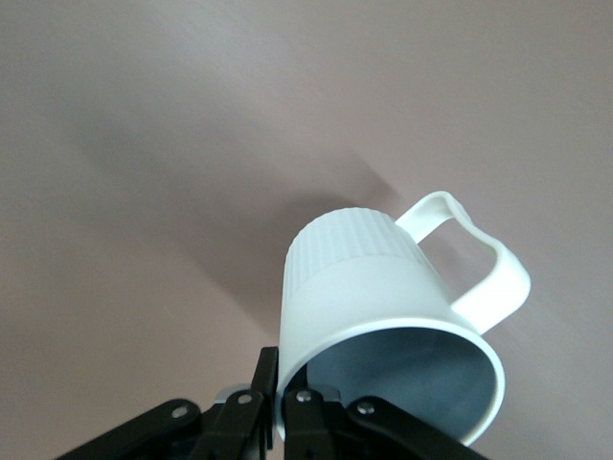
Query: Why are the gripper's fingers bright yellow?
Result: They aren't yellow; they're black.
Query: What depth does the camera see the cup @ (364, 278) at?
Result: 13.5cm from the camera.
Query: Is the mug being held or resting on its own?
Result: Held by the gripper
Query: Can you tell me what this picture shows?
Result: A black gripper holds a white mug by its rim, tilted so its open end faces partly toward the camera, against a plain greyish-beige surface with a soft shadow.
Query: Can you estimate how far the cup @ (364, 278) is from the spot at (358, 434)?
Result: Close to 5.1cm.
